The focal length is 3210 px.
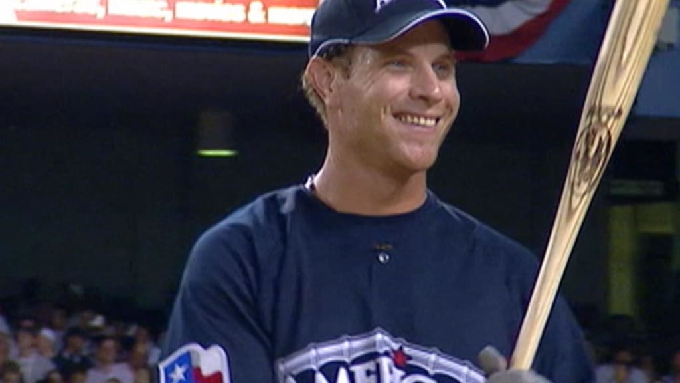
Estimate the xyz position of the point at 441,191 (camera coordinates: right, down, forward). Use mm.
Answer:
(993, 3, 31219)

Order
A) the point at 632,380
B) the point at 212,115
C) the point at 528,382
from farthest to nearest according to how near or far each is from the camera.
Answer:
the point at 212,115 > the point at 632,380 > the point at 528,382

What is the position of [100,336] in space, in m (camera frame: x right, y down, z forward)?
(-1.55, 0.93, 20.70)

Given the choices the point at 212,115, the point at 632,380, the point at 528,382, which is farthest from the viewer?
the point at 212,115

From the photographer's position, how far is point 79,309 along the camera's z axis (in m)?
24.2

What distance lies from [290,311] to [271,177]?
26.1 metres

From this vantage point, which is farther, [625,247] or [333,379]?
[625,247]

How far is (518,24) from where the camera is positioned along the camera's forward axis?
1972 cm

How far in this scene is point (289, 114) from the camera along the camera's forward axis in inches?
1090

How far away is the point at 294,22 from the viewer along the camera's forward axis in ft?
62.7

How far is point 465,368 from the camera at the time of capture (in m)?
4.82

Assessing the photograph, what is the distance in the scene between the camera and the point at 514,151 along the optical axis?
30969 mm

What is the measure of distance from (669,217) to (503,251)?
22.9m

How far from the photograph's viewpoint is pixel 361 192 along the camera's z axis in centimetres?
501

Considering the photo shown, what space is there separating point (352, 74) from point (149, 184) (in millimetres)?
26004

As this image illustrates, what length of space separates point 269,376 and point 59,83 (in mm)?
19780

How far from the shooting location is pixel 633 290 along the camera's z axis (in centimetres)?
2803

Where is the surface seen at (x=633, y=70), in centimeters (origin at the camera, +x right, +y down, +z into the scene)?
(43, -18, 471)

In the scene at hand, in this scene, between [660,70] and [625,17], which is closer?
[625,17]

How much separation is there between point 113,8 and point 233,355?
14.1m

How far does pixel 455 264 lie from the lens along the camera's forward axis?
16.4ft

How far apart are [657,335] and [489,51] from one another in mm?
6334
